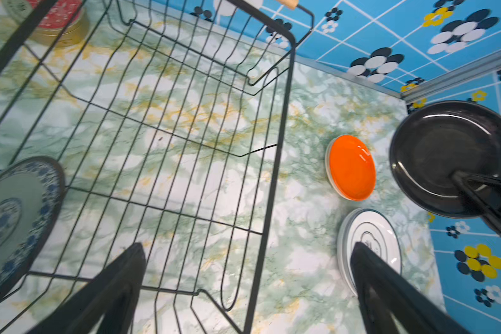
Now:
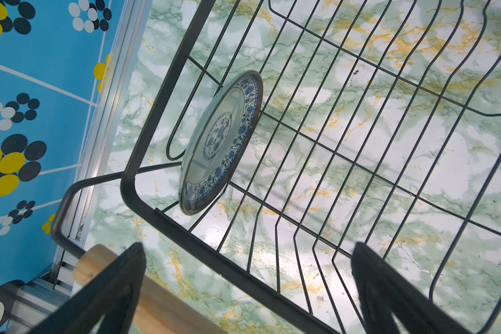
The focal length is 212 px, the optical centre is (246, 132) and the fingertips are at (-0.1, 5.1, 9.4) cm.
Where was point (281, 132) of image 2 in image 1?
[96, 200]
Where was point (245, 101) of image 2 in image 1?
[41, 182]
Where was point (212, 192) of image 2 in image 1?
out of view
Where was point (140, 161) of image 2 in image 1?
out of view
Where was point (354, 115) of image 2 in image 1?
[159, 172]
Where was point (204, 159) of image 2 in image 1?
out of view
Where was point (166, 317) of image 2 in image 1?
out of view
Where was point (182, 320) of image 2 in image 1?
out of view
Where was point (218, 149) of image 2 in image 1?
[3, 239]
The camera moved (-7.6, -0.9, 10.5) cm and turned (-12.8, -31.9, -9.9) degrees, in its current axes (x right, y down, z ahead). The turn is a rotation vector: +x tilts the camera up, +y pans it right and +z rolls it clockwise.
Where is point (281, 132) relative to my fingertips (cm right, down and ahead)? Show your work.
Same point in image 1: (96, 200)
Lens distortion: small
Without the rotation = (96, 200) rotated by (12.8, 31.9, 9.9) degrees = (232, 130)
Shift in x = 232 - 281 = -49 px
Pixels from centre = 232 - 246 = -14 px
Depth = (focal length * move right - pixels from centre * move ahead) / shift = (212 * (-7.6) - (-14) * 10.5) / (-49) = (-1611.2 - (-147)) / (-49) = -1464.2 / (-49) = 29.9 cm
Right of the camera = (x - centre x) * depth / focal length = (281 - 246) * 29.9 / 212 = 4.9 cm
Down from the camera = (y - centre y) * depth / focal length = (132 - 132) * 29.9 / 212 = 0.0 cm
Offset = (right, down, depth) - fingertips = (4.9, 0.0, 29.9) - (-0.1, 5.1, 9.4) = (5.0, -5.1, 20.5) cm
If I closed now, would that point be between the fingertips? no
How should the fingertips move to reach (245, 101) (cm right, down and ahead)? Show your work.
Same point in image 1: (41, 182)
Lens distortion: small
Without the rotation = (41, 182) rotated by (12.8, 31.9, 9.9) degrees = (201, 109)
Shift in x = 201 - 245 = -44 px
Pixels from centre = 201 - 246 = -45 px
Depth = (focal length * move right - pixels from centre * move ahead) / shift = (212 * (-7.6) - (-45) * 10.5) / (-44) = (-1611.2 - (-472.5)) / (-44) = -1138.7 / (-44) = 25.9 cm
Right of the camera ~ -0.2 cm
Down from the camera ~ -3.5 cm
Offset = (right, down, depth) - fingertips = (-0.2, -3.5, 25.9) - (-0.1, 5.1, 9.4) = (-0.1, -8.6, 16.5) cm
If I closed now, would that point be between the fingertips? no
